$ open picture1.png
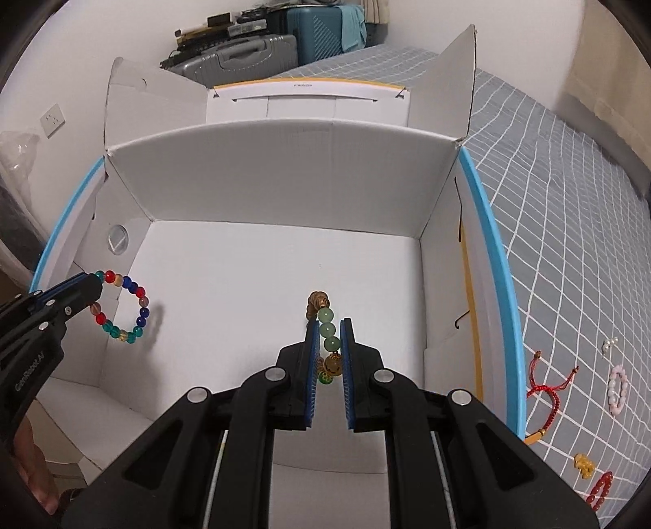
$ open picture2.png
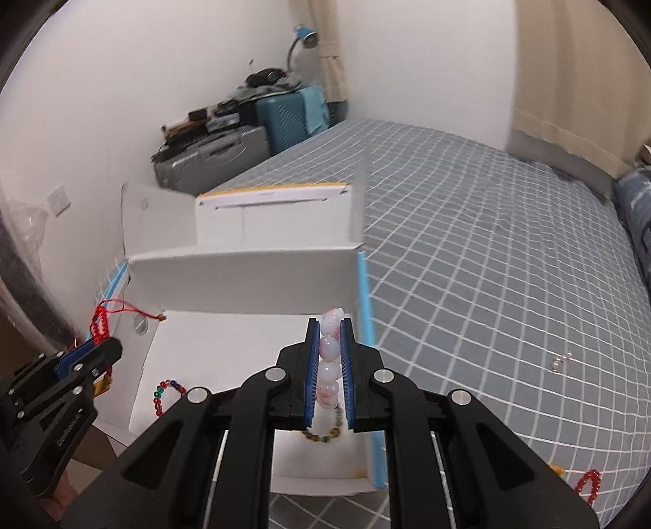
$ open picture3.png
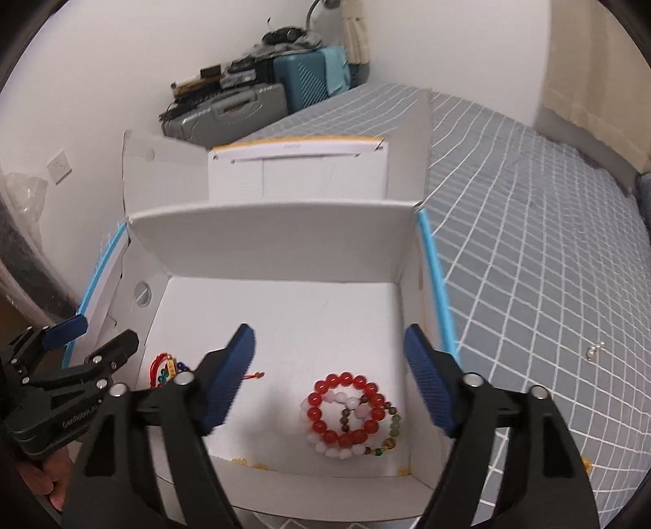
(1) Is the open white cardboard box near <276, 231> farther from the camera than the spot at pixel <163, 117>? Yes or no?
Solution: No.
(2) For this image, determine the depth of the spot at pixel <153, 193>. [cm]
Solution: Maybe 27.4 centimeters.
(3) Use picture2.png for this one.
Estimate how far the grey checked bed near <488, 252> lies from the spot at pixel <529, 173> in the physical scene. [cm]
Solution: Estimated: 62.2 centimeters.
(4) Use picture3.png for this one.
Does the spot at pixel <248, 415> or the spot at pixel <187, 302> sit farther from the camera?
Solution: The spot at pixel <187, 302> is deeper.
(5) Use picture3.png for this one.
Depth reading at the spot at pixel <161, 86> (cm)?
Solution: The depth is 58.3 centimeters.
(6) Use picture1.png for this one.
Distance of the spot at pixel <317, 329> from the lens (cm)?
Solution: I'd estimate 11.4 centimeters.
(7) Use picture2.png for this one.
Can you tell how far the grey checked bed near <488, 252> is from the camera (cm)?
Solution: Estimated at 45.5 centimeters.
